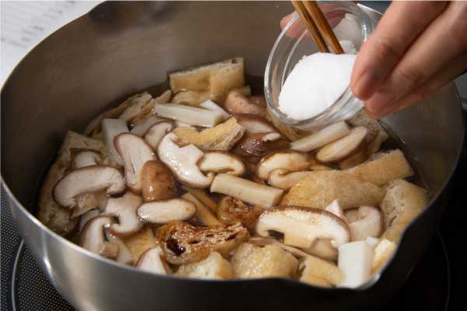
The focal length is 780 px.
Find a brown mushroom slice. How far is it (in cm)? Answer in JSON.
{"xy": [303, 225], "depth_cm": 37.7}
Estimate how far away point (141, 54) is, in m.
0.49
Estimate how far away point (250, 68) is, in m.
0.51
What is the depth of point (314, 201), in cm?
39.3
